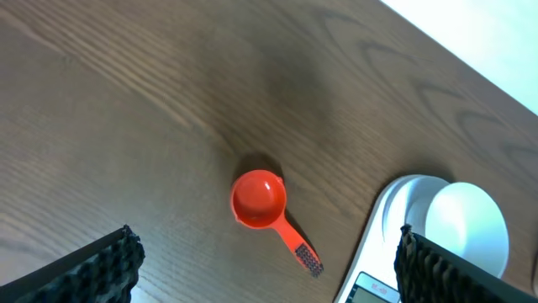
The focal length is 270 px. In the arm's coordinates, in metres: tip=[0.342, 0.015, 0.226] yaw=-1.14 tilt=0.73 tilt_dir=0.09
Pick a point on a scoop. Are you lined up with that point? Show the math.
Scoop: at (258, 188)
Going straight down, the gripper lands at: (211, 224)
Offset right in the image ≈ 0.052 m
Offset up in the image ≈ 0.041 m
Image right, in the arm's axes = (cos(yaw), sin(yaw)) = (cos(-1.14), sin(-1.14)) = (0.418, -0.909)
Image up, in the arm's axes = (-sin(yaw), cos(yaw)) = (0.909, 0.418)
Move = offset right · image right + offset up · image up = 0.052 · (0.418, -0.909) + 0.041 · (0.909, 0.418) = (0.059, -0.030) m
Target = tip + move = (0.342, 0.015) + (0.059, -0.030) = (0.401, -0.015) m
Distance to move = √(0.059² + (-0.030)²) = 0.066 m
Lined up (within 0.02 m)? 0.066 ≥ 0.02, so no
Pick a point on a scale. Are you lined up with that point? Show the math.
Scale: at (371, 285)
Going straight down, the gripper lands at: (211, 224)
Offset right in the image ≈ 0.194 m
Offset up in the image ≈ -0.073 m
Image right, in the arm's axes = (cos(yaw), sin(yaw)) = (cos(-1.14), sin(-1.14)) = (0.418, -0.909)
Image up, in the arm's axes = (-sin(yaw), cos(yaw)) = (0.909, 0.418)
Move = offset right · image right + offset up · image up = 0.194 · (0.418, -0.909) + (-0.073) · (0.909, 0.418) = (0.015, -0.207) m
Target = tip + move = (0.342, 0.015) + (0.015, -0.207) = (0.357, -0.192) m
Distance to move = √(0.015² + (-0.207)²) = 0.208 m
Lined up (within 0.02 m)? 0.208 ≥ 0.02, so no
